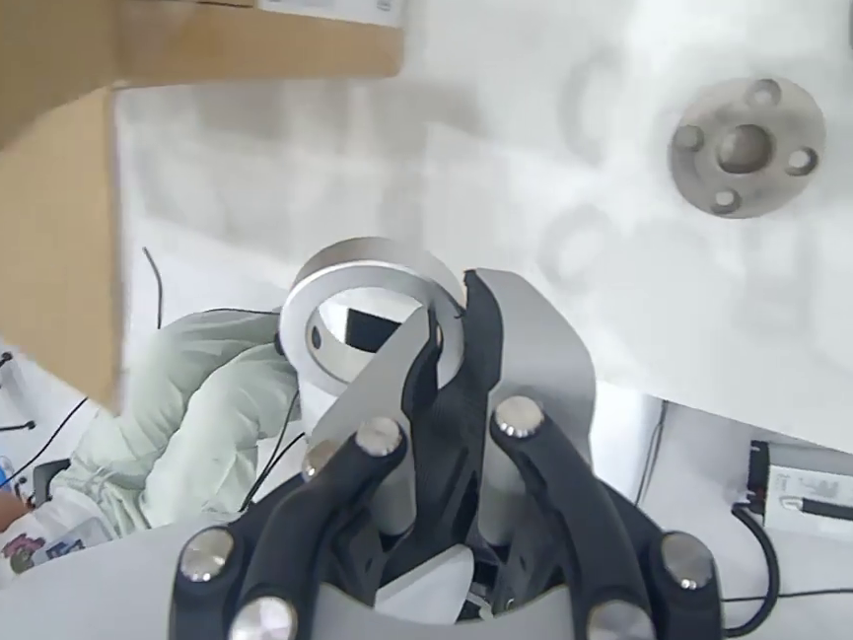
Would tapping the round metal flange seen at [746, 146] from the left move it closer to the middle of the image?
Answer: no
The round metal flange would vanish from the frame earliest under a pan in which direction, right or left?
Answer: left
